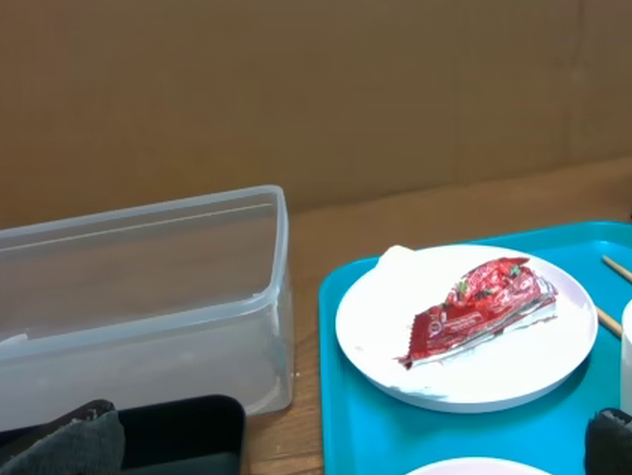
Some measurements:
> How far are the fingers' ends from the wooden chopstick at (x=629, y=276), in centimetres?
37.3
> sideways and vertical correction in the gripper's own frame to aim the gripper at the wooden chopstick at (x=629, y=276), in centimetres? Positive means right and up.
(22.3, -11.6)
